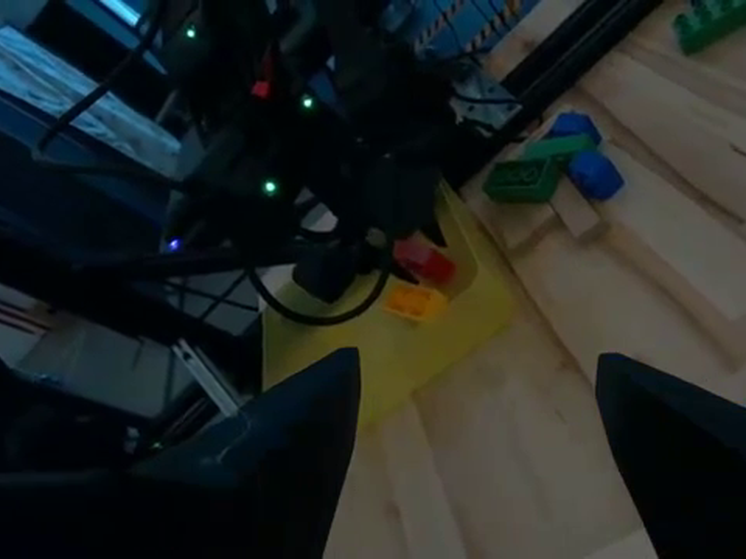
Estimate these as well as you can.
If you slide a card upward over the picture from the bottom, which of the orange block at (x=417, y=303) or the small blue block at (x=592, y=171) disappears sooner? the orange block
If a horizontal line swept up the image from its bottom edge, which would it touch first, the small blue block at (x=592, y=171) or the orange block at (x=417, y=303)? the orange block
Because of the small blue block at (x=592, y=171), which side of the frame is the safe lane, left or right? left
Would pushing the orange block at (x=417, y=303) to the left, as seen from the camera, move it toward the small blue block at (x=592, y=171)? no
